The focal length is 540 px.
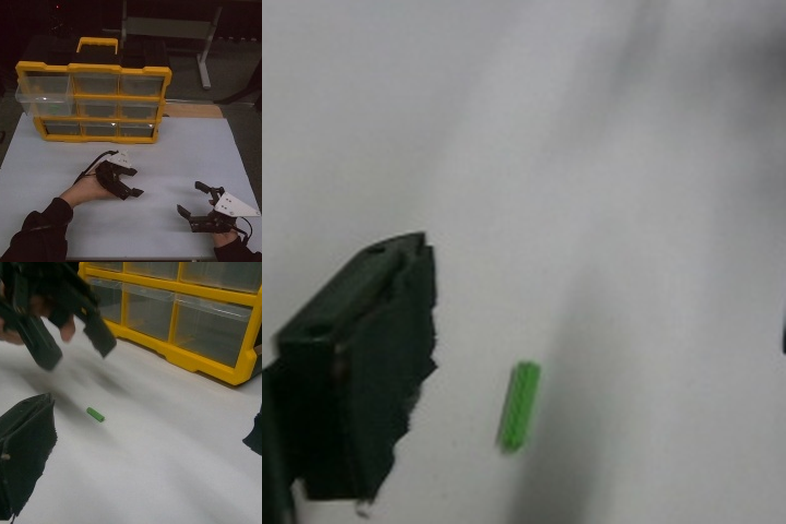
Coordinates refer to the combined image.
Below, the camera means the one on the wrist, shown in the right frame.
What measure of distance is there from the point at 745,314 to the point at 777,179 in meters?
0.07

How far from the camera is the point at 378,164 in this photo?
19.9 cm

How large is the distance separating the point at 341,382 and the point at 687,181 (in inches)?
6.83

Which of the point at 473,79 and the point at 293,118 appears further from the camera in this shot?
the point at 473,79

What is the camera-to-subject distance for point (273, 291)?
6.68 inches

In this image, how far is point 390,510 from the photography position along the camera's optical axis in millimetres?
143

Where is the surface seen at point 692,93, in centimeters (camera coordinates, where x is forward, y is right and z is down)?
(23.8, 7.6, -7.5)

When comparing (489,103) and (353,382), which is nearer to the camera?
(353,382)

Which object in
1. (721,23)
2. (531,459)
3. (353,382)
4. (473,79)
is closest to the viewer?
(353,382)

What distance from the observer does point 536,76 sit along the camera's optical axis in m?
0.23

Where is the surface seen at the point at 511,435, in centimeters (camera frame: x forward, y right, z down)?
(15.2, -0.3, 4.8)

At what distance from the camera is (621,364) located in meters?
0.17

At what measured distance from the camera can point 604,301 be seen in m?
0.18

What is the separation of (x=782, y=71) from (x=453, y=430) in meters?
0.22

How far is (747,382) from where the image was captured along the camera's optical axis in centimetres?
17.1

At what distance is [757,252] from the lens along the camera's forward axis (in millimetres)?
197
